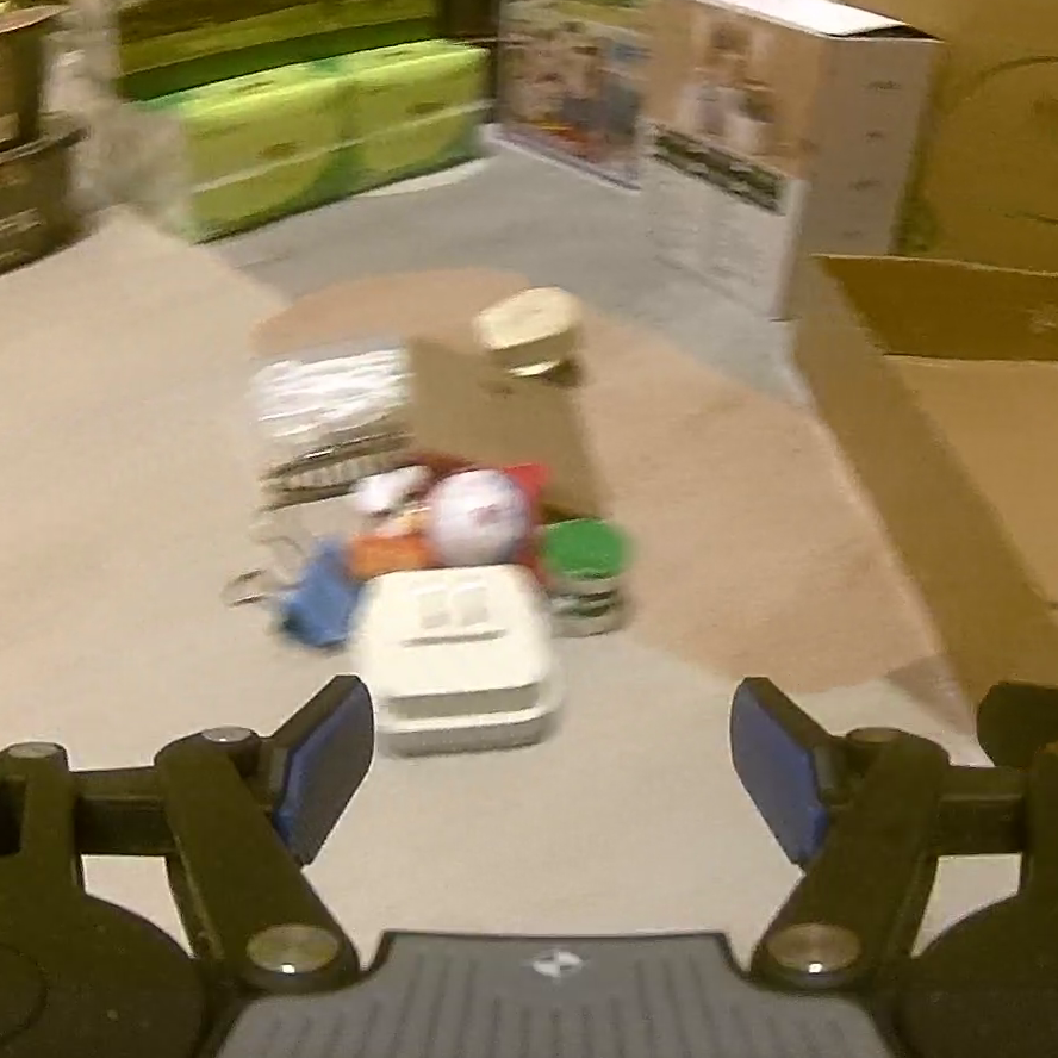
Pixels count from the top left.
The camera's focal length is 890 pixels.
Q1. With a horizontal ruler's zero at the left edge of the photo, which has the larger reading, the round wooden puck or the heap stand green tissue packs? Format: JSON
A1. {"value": "the round wooden puck"}

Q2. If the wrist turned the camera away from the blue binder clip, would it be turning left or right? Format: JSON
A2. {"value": "right"}

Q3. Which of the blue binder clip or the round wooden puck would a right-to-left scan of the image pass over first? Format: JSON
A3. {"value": "the round wooden puck"}

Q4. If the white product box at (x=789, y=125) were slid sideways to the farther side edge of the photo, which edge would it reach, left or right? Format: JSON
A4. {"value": "left"}

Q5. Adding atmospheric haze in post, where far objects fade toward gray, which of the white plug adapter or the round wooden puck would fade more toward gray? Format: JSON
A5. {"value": "the round wooden puck"}

